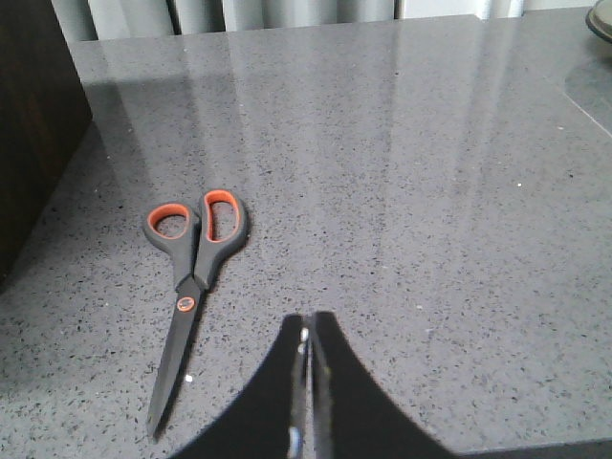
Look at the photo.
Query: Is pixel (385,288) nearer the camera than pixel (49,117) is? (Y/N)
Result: Y
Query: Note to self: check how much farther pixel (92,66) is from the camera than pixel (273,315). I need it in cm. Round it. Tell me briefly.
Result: Roughly 32 centimetres farther from the camera.
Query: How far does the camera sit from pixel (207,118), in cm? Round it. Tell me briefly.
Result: 50 centimetres, roughly.
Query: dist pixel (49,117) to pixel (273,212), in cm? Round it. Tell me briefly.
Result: Close to 21 centimetres.
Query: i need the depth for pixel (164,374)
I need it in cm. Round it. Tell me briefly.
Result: Approximately 26 centimetres.
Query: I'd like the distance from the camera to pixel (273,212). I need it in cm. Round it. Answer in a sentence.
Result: The depth is 37 centimetres.
